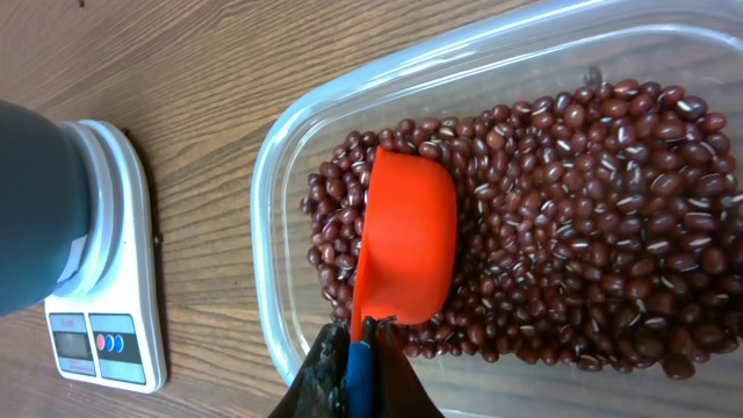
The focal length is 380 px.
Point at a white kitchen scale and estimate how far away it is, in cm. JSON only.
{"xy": [101, 303], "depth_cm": 29.6}
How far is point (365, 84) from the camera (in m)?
0.12
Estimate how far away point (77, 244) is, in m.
0.26
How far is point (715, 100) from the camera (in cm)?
13.1
